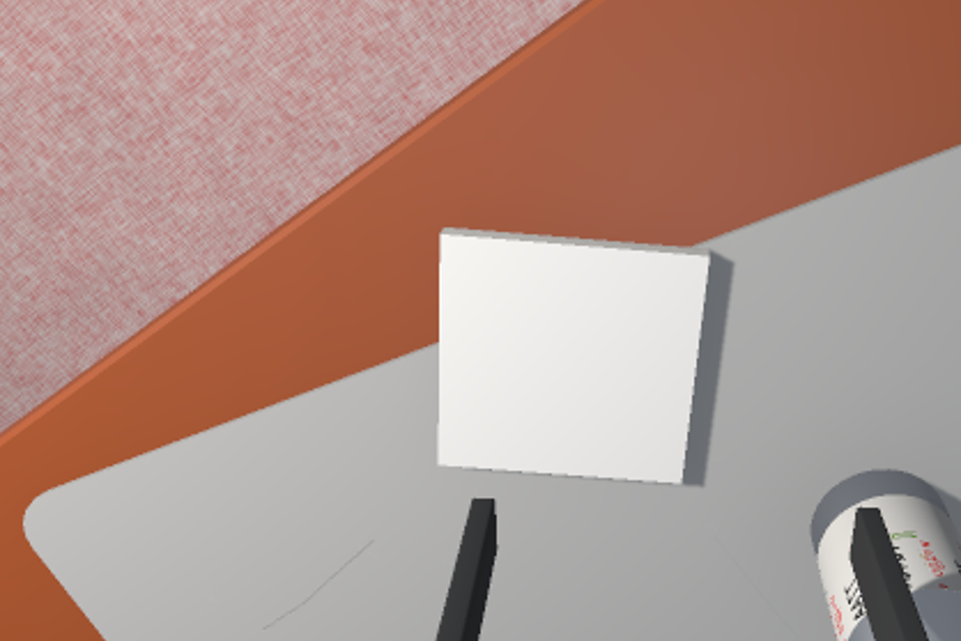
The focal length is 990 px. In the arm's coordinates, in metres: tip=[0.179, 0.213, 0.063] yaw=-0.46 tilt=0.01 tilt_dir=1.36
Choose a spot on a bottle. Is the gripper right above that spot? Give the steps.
Bottle: pixel (943, 612)
Where the gripper would land: (661, 283)
Offset right in the picture ≈ 0.075 m
Offset up in the picture ≈ -0.066 m
Picture right, in the arm's axes = (cos(yaw), sin(yaw)) = (cos(-0.46), sin(-0.46)) = (0.896, -0.444)
Picture up, in the arm's axes = (-sin(yaw), cos(yaw)) = (0.444, 0.896)
Move = offset right * picture right + offset up * picture up = 0.075 * (0.896, -0.444) + (-0.066) * (0.444, 0.896) = (0.038, -0.092) m
New position = tip + move = (0.179, 0.213) + (0.038, -0.092) = (0.217, 0.121) m
Length of the move = sqrt(0.038^2 + (-0.092)^2) = 0.100 m
Lined up (within 0.02 m)? 0.100 >= 0.02, so no
